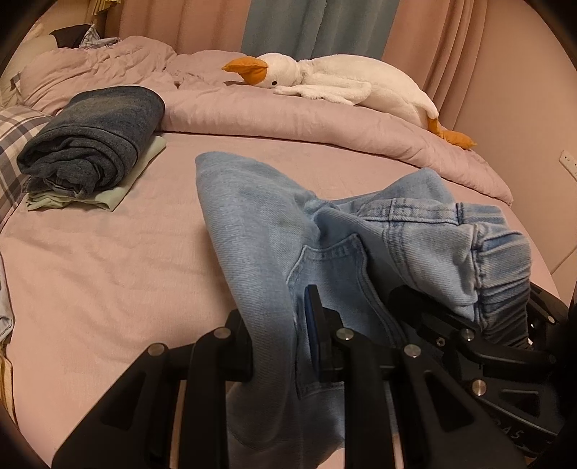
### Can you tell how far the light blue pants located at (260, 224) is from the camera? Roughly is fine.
Around 12 cm.

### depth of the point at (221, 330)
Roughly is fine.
It's about 8 cm away.

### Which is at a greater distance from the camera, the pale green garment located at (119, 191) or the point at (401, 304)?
The pale green garment located at (119, 191) is further.

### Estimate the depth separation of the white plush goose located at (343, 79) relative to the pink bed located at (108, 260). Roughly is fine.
It's 34 cm farther away.

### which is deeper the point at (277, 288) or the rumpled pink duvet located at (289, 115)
That's the rumpled pink duvet located at (289, 115).

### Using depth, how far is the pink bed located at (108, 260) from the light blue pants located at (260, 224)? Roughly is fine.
They're about 17 cm apart.

